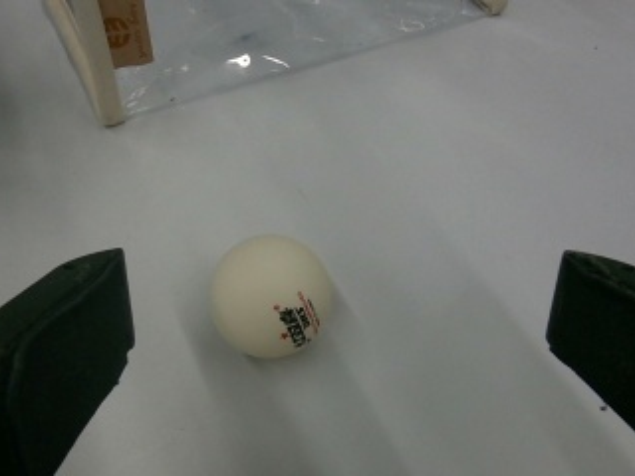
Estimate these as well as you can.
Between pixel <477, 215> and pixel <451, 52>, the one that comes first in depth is pixel <477, 215>.
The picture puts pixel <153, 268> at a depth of 16 centimetres.
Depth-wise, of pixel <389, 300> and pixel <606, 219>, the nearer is pixel <389, 300>.
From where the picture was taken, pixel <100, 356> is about 7 centimetres away.
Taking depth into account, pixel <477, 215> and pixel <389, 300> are 6 centimetres apart.
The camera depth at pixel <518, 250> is 18 centimetres.
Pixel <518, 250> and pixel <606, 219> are 5 centimetres apart.
